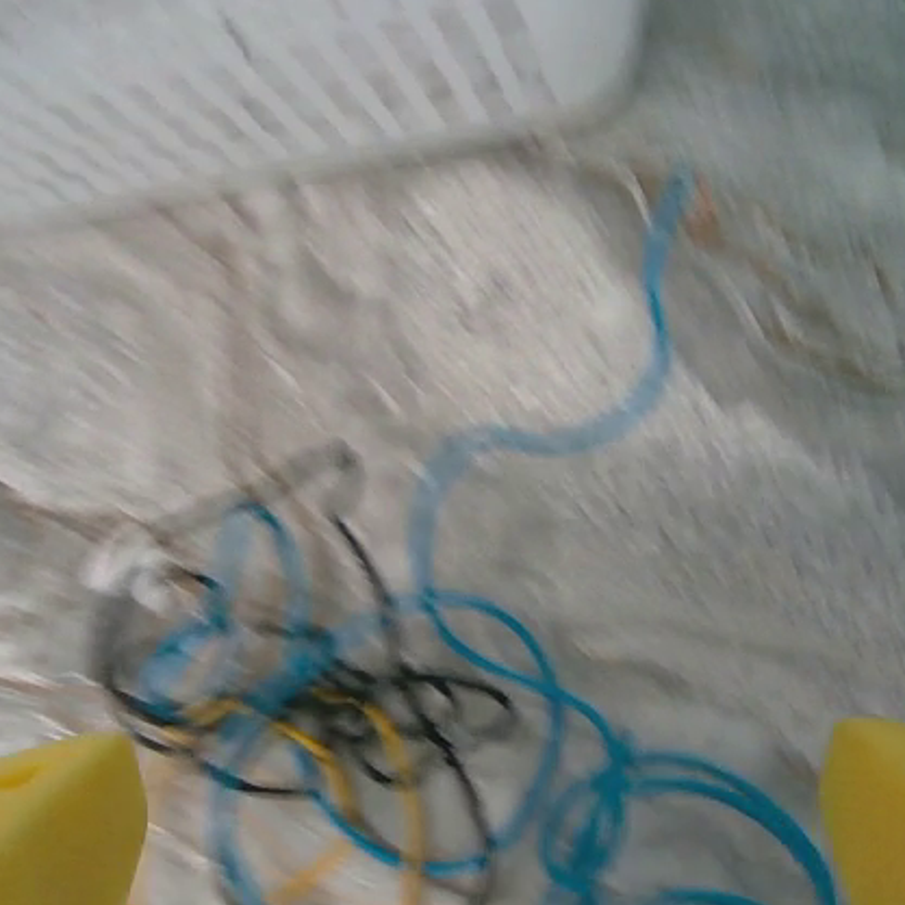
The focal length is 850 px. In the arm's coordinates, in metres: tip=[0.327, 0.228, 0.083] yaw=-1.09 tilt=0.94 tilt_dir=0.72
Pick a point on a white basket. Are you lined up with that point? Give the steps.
White basket: pixel (209, 33)
Where the gripper would land if lowered vertically: (595, 803)
Offset right in the image: about -0.051 m
Offset up in the image: about 0.135 m
Image right, in the arm's axes = (cos(yaw), sin(yaw)) = (cos(-1.09), sin(-1.09)) = (0.462, -0.887)
Image up, in the arm's axes = (-sin(yaw), cos(yaw)) = (0.887, 0.462)
Move = offset right * image right + offset up * image up = -0.051 * (0.462, -0.887) + 0.135 * (0.887, 0.462) = (0.096, 0.108) m
Goal = tip + move = (0.327, 0.228) + (0.096, 0.108) = (0.423, 0.336) m
Length of the move = sqrt(0.096^2 + 0.108^2) = 0.144 m
Lined up (within 0.02 m)? 0.144 >= 0.02, so no
